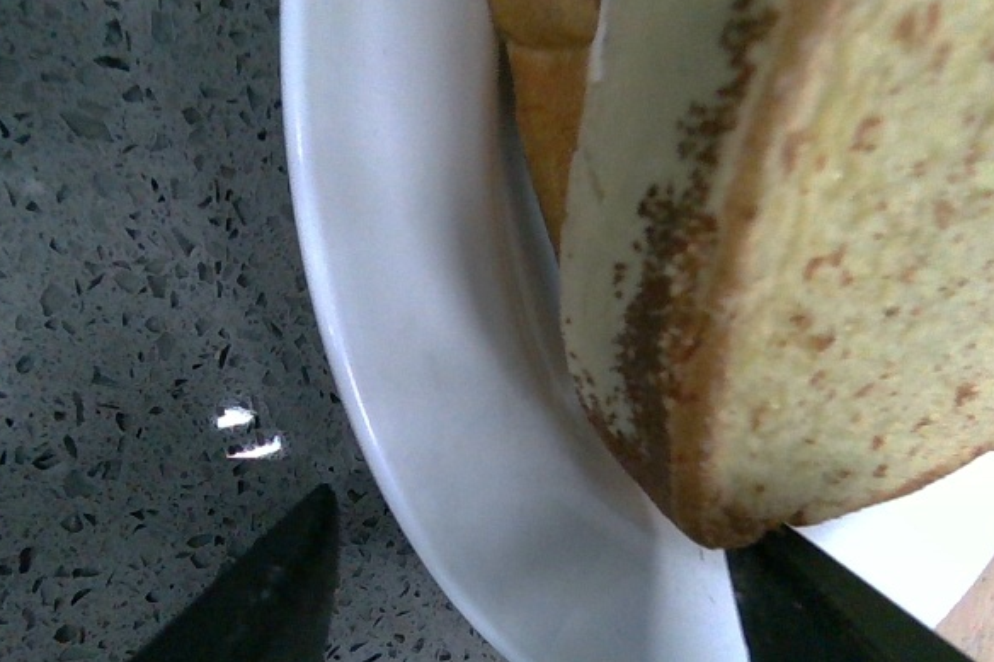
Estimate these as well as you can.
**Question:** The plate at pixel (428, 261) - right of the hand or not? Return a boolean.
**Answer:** False

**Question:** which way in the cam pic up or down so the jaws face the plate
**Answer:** Up

